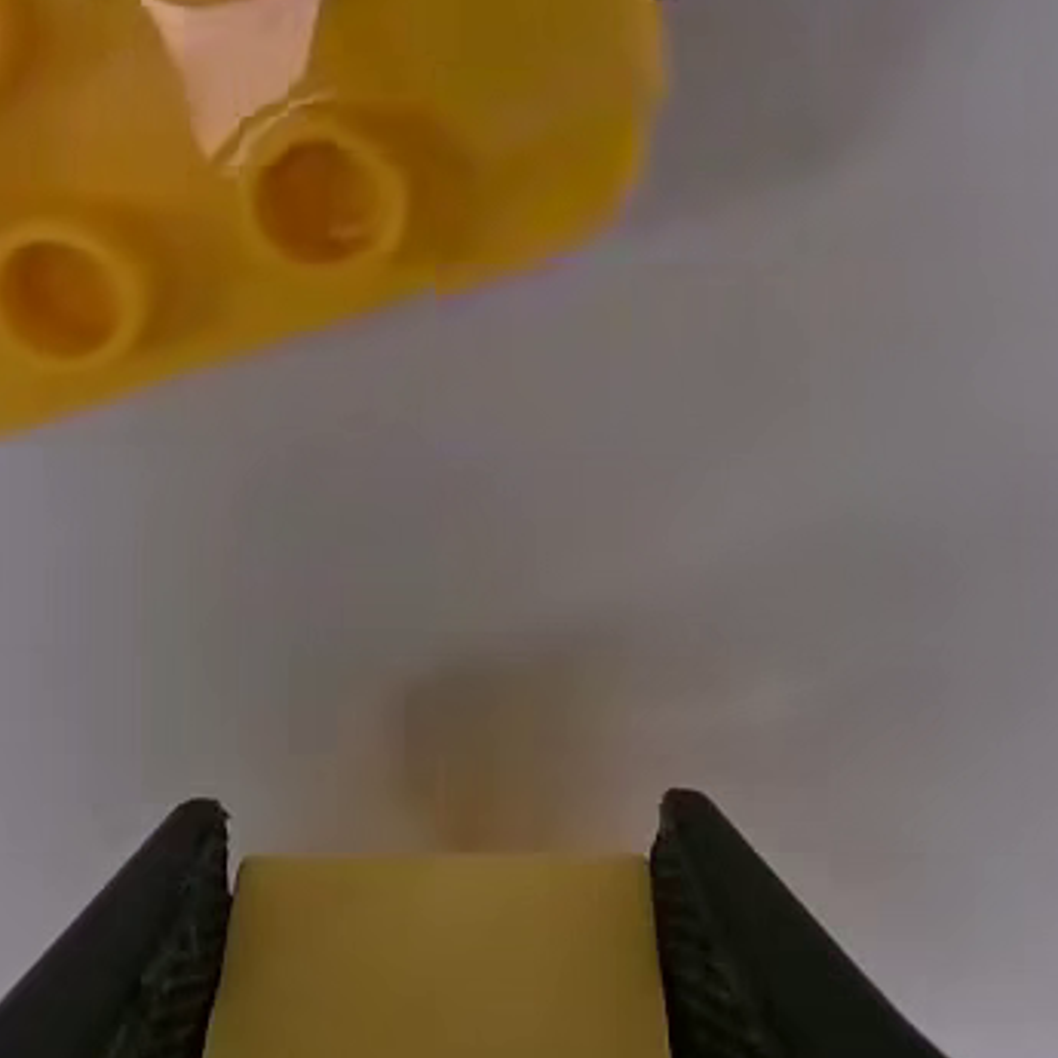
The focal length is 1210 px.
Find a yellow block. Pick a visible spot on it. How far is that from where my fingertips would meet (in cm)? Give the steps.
Where the fingertips would meet: pixel (448, 866), depth: about 9.5 cm
Yellow block: pixel (467, 1001), depth: about 8.2 cm
Ahead = object depth - fingertip depth = 8.2 - 9.5 = -1.3 cm
Right of the fingertips: about 0.1 cm
Down from the fingertips: about 0.5 cm
Total distance = sqrt(ahead^2 + right^2 + down^2) = sqrt((-1.3)^2 + 0.1^2 + 0.5^2) = 1.4 cm
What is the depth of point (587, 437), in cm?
9.4
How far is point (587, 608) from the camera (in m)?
0.10
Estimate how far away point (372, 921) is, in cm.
8.7
